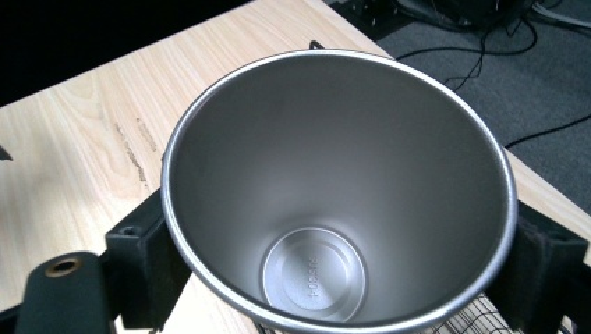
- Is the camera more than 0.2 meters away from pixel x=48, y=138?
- Yep.
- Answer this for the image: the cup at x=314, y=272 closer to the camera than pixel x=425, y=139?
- Nope.
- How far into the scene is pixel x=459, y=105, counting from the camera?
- It's roughly 7.9 centimeters from the lens.
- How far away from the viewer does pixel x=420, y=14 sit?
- 137.5 centimeters or so.
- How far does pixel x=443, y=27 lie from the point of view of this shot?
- It's roughly 136.8 centimeters from the lens.
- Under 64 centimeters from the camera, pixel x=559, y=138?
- Nope.
